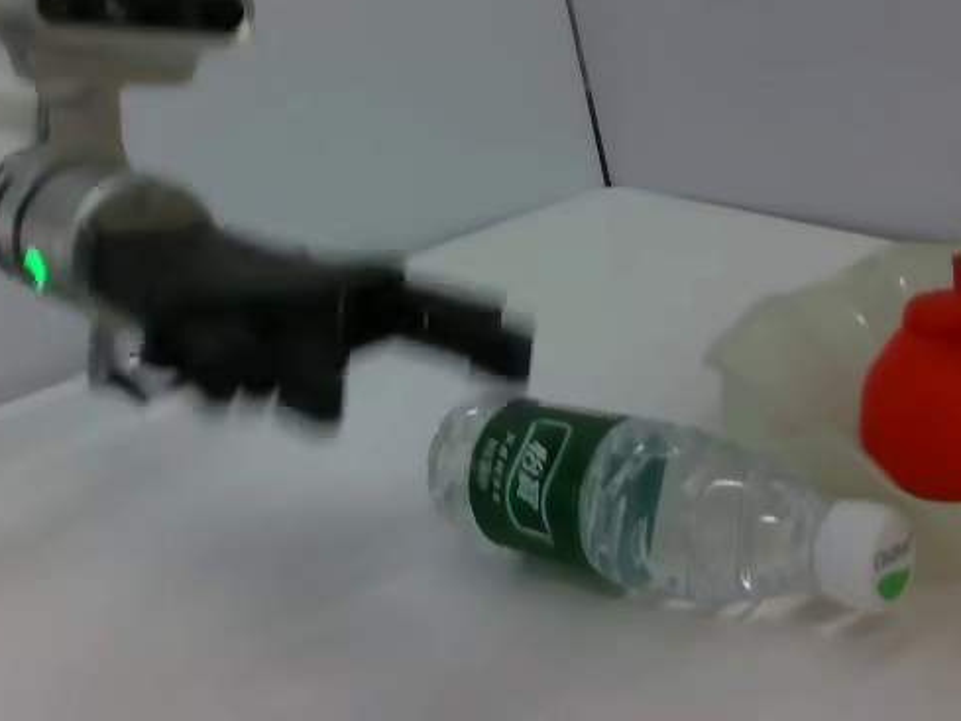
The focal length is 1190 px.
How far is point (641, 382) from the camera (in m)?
0.601
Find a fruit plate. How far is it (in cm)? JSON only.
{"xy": [792, 362], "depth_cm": 49.2}
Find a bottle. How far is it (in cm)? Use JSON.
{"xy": [667, 509], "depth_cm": 39.4}
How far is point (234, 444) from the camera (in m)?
0.665
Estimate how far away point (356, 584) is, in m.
0.489
